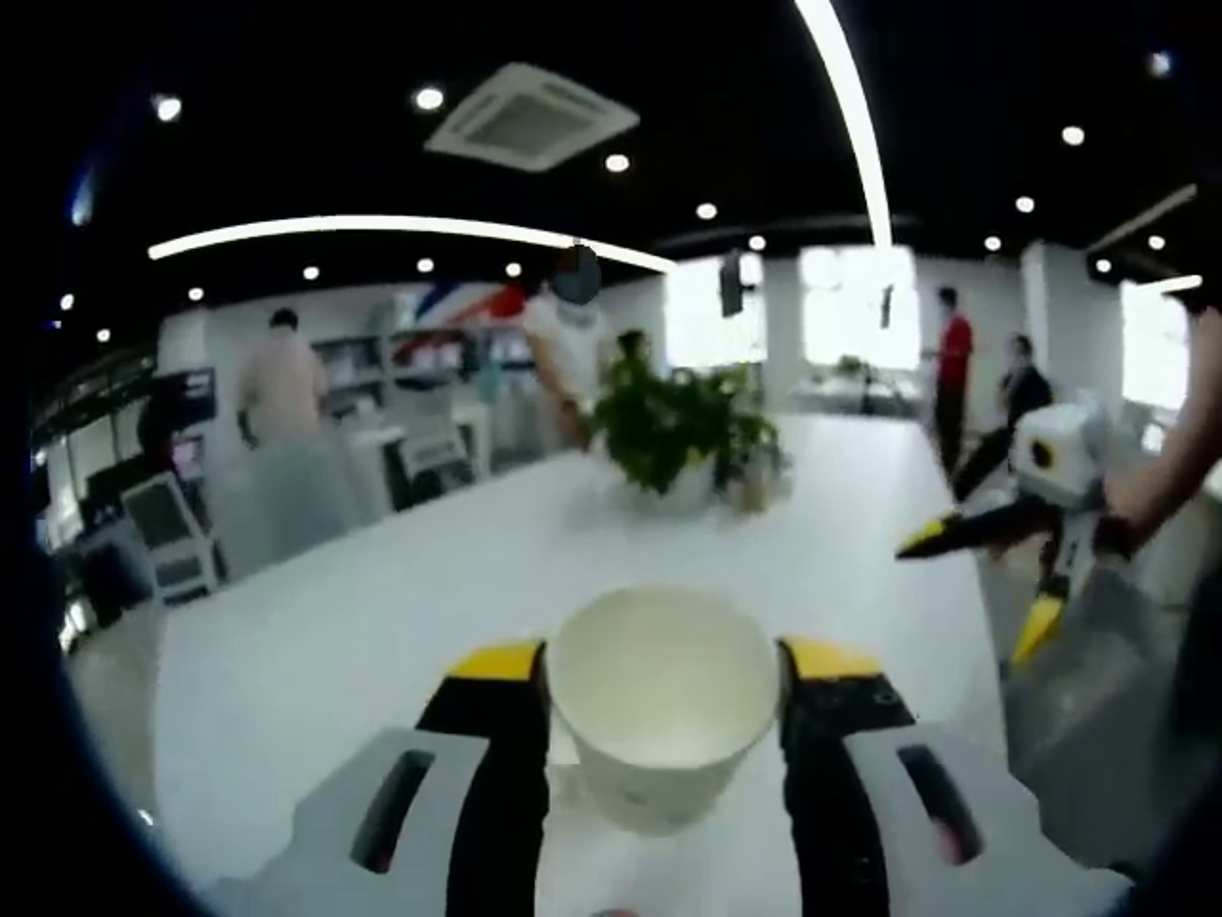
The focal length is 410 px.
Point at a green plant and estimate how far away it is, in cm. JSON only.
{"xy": [663, 425], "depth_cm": 69.8}
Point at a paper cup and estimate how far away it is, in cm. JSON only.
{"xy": [663, 679], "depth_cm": 10.3}
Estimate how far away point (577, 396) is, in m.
1.473
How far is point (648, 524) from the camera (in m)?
0.780
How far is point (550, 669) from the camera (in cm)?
9.9
